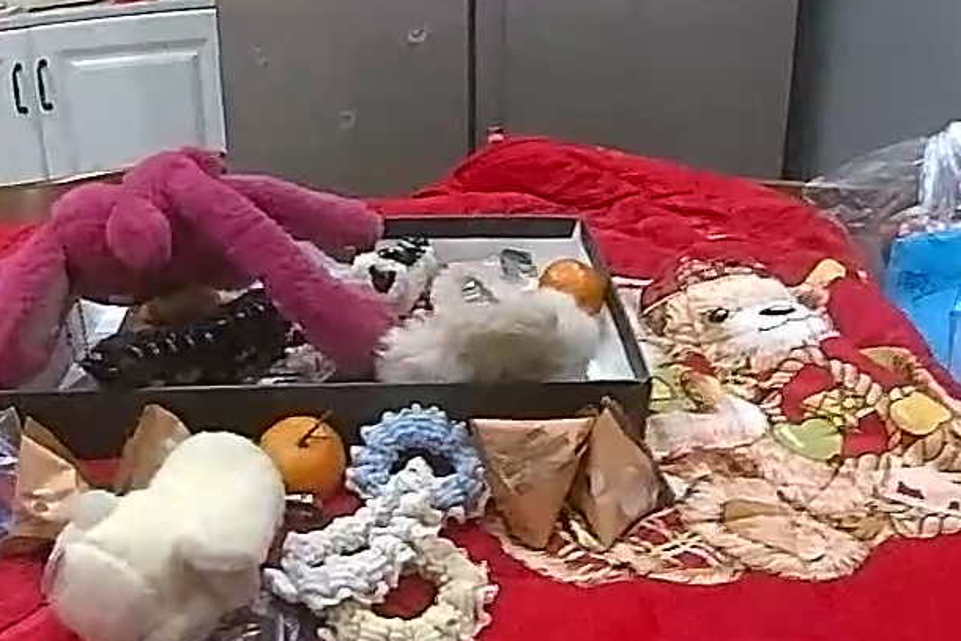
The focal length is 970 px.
Prompt: With image rows numbered from the top starting at zero, is the row number of the magenta plush at (174, 255) larger than that of the cream plush at (166, 539)?
Response: no

Prompt: Counting pixel rows from the top of the image, which of the magenta plush at (174, 255) or the cream plush at (166, 539) has the higher row index?
Response: the cream plush

